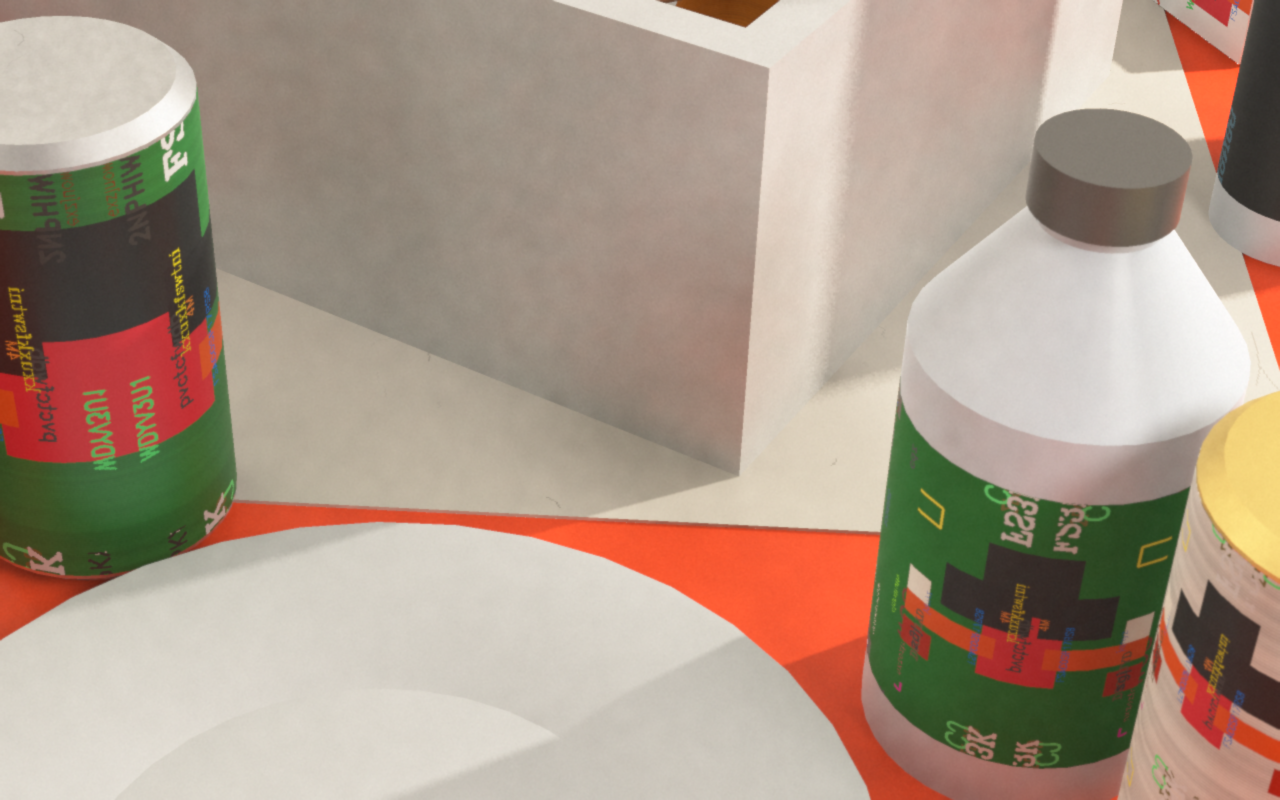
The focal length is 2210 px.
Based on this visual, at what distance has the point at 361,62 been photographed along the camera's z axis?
57.1 centimetres

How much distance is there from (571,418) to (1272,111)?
225mm

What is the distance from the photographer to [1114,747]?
18.84 inches

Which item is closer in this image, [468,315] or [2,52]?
[2,52]

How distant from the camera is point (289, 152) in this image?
60.3cm

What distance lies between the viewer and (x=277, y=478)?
569 millimetres

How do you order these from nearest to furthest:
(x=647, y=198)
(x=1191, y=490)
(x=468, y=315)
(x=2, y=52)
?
(x=1191, y=490) → (x=2, y=52) → (x=647, y=198) → (x=468, y=315)

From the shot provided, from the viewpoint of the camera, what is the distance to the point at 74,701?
490mm

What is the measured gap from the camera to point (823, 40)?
0.525 meters

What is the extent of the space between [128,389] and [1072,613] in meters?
0.216

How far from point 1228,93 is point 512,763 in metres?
0.393

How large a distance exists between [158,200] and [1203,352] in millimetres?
224

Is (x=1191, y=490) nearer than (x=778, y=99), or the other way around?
(x=1191, y=490)

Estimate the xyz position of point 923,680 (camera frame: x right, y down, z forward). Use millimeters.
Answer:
(61, 61, 477)

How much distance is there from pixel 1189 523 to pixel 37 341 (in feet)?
0.825

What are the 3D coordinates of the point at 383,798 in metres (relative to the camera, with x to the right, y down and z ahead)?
(-0.056, 0.086, 0.479)

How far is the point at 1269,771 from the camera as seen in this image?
1.292 ft

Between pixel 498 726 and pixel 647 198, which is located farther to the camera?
pixel 647 198

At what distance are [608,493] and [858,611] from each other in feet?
0.243

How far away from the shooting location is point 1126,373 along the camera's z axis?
1.388ft

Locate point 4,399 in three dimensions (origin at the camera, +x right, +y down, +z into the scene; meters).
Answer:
(-0.144, 0.000, 0.500)

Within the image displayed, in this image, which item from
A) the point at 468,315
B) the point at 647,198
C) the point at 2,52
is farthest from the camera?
the point at 468,315

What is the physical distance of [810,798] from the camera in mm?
470
